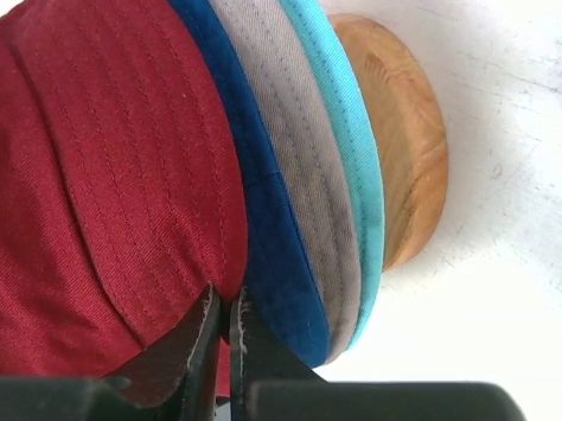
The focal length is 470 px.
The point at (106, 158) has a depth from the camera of 5.8 inches.
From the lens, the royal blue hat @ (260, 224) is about 5.5 inches away.
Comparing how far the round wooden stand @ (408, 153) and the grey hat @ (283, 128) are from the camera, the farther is the round wooden stand.
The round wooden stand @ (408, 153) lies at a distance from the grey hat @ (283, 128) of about 4.1 inches.
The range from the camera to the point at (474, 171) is 8.6 inches.
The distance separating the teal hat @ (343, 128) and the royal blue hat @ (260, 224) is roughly 1.4 inches.
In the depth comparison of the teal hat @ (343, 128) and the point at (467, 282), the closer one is the teal hat @ (343, 128).
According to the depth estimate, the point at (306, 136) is 5.2 inches from the camera.
